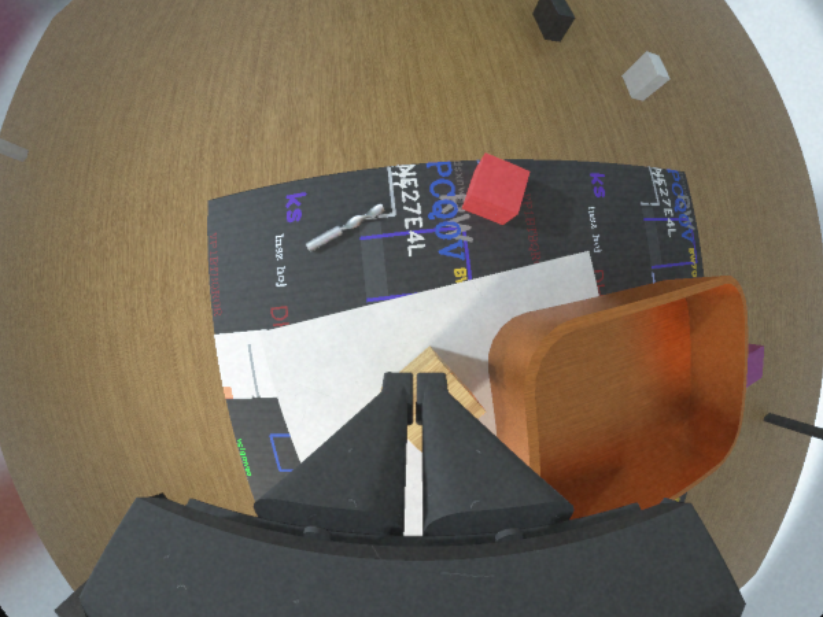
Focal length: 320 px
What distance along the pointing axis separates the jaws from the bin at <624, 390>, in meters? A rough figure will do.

Around 0.14 m to go.

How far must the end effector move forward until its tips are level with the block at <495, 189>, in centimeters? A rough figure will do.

17 cm more.

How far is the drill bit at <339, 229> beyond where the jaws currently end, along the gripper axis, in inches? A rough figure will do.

Roughly 7 in ahead of the tips.

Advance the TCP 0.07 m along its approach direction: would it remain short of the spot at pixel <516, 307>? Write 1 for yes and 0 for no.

1

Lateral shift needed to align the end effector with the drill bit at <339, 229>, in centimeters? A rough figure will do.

Should be 7 cm left.

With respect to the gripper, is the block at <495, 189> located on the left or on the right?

From what I can see, right.

